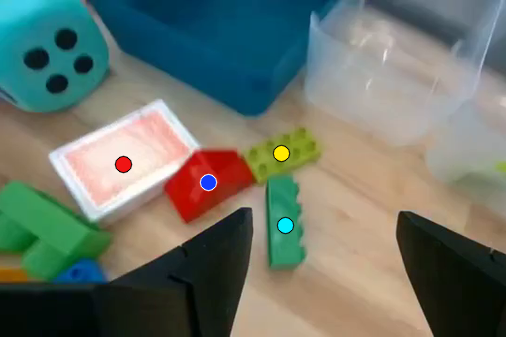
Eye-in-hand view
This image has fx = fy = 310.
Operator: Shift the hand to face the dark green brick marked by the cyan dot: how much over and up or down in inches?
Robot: Adjust 0.8 in left and 2.1 in down.
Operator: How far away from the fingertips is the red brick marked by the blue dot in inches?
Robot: Something like 5.1 in.
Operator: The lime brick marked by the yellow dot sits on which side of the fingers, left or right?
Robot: Left!
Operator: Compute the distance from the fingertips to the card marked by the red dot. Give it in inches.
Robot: approx 7.2 in
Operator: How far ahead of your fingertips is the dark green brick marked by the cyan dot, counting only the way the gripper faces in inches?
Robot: I'd say 3.5 in.
